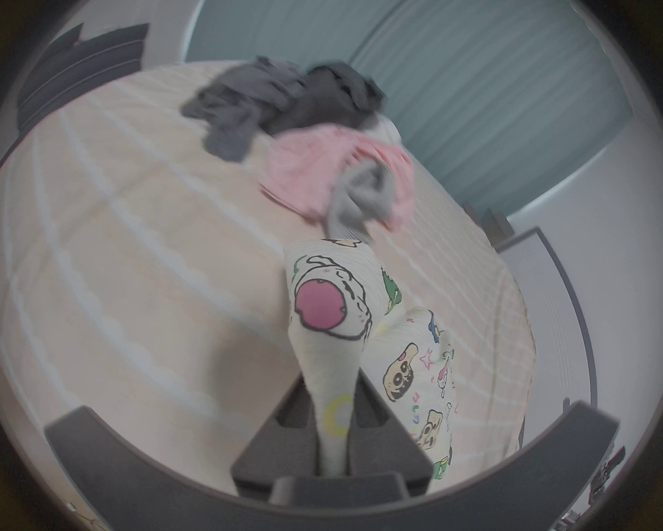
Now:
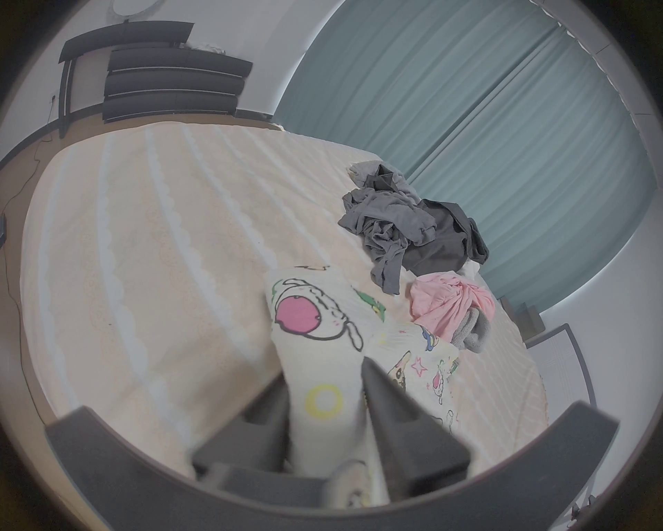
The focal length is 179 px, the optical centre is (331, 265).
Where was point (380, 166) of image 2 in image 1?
[259, 58]
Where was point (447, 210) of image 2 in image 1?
[327, 68]
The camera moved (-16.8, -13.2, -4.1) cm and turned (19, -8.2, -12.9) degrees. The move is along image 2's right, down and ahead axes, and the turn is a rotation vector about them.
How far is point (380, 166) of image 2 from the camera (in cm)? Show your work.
Match in image 1: (259, 58)
Lens distortion: too large to triangulate
Estimated depth ≈ 48.1 cm
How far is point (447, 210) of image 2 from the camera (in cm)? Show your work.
Match in image 1: (327, 68)
Lens distortion: too large to triangulate
Estimated depth ≈ 36.5 cm
